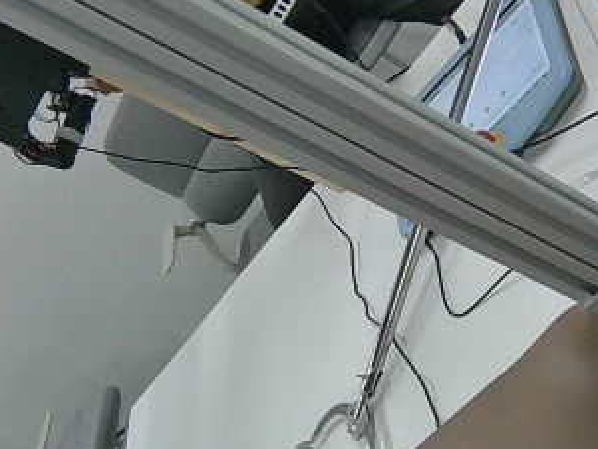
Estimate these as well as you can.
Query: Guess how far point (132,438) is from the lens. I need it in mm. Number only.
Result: 1756
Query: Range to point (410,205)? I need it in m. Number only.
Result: 0.554
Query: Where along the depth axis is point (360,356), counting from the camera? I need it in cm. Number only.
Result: 112.9
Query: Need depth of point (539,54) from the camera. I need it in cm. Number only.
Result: 98.8
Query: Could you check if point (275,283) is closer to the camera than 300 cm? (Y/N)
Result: Y.
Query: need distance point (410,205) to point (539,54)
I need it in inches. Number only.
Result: 20.0
